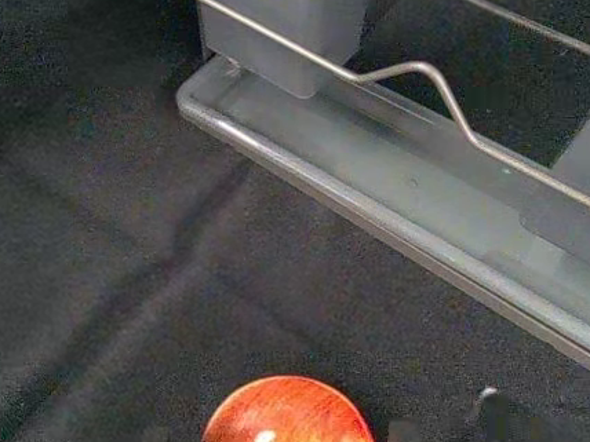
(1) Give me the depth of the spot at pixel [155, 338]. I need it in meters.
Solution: 0.219 meters
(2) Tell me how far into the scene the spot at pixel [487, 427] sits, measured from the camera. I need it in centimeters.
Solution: 21.1 centimeters
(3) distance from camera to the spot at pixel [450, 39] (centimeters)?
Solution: 31.4 centimeters
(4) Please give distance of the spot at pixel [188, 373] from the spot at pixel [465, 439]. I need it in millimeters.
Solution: 109 millimeters
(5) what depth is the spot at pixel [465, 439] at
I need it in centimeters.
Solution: 20.8 centimeters
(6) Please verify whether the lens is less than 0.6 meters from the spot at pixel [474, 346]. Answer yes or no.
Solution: Yes
